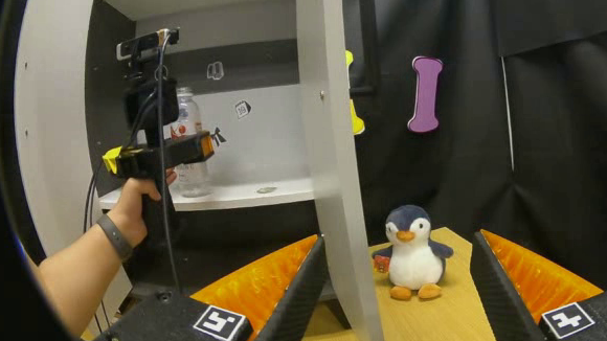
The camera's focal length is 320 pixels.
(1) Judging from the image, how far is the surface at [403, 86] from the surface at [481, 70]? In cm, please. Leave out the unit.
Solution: 31.5
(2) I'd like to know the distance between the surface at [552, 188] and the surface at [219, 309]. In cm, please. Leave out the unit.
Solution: 113.8
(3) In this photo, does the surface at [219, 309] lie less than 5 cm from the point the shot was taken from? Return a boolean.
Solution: false
